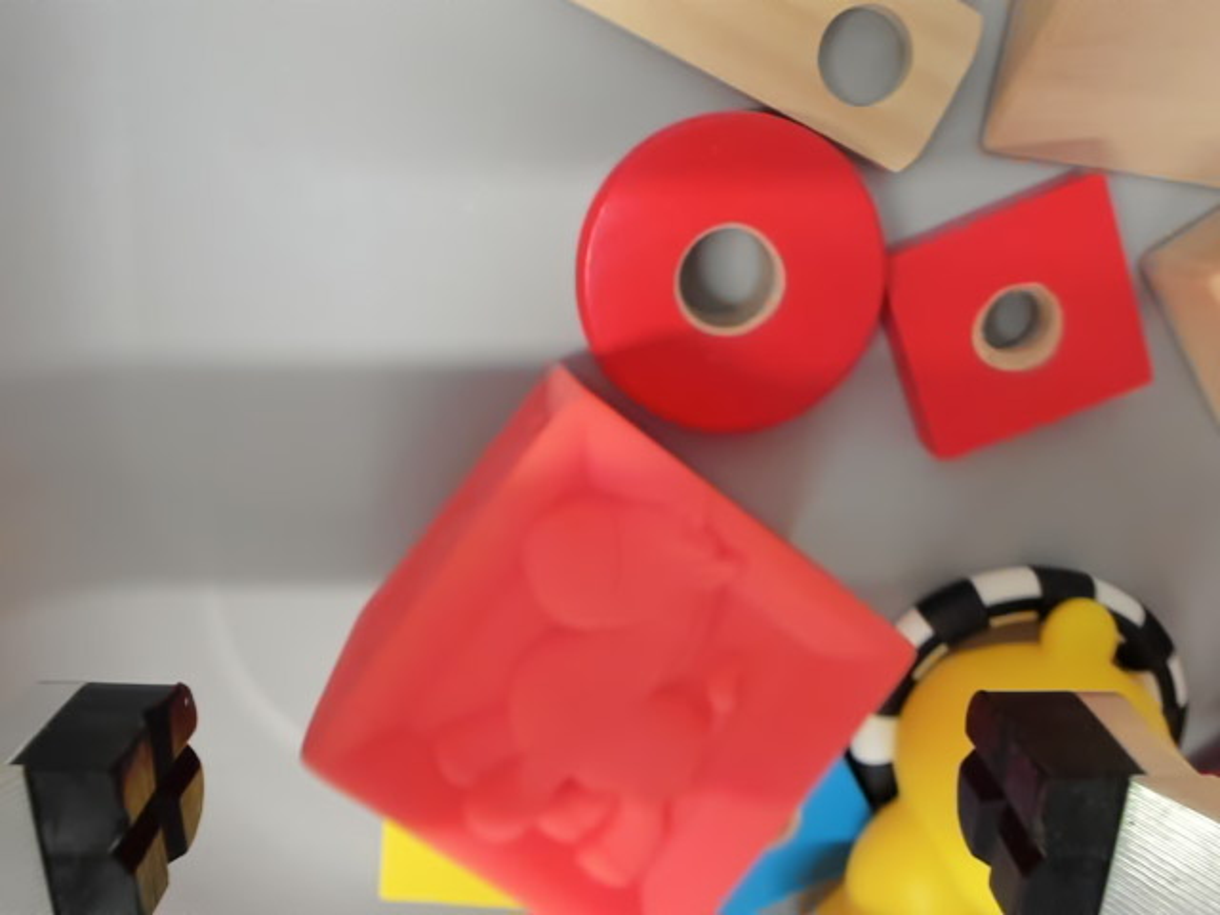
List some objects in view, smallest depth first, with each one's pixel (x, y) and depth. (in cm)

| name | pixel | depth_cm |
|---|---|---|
| red soap bar | [595, 683] | 11.6 |
| natural wooden block | [1110, 84] | 13.7 |
| red soap bar | [774, 178] | 13.8 |
| wooden plank with hole | [767, 50] | 14.3 |
| red soap bar | [1060, 243] | 14.7 |
| yellow toy figure | [914, 856] | 15.6 |
| black and white ring | [965, 609] | 16.5 |
| blue flat piece | [835, 813] | 17.4 |

